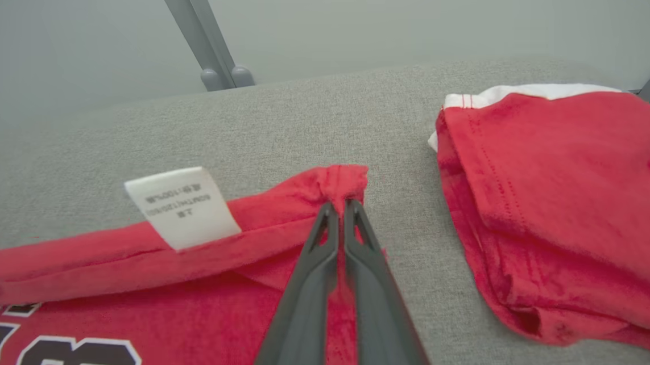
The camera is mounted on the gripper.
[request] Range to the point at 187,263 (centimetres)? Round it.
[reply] Around 12 centimetres
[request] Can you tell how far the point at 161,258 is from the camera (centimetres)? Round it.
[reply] Around 13 centimetres
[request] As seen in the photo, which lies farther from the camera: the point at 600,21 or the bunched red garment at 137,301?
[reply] The point at 600,21
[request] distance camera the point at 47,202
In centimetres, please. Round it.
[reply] Around 23 centimetres
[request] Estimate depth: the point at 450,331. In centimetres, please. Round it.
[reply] Around 14 centimetres
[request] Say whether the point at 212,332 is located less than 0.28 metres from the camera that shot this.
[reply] Yes
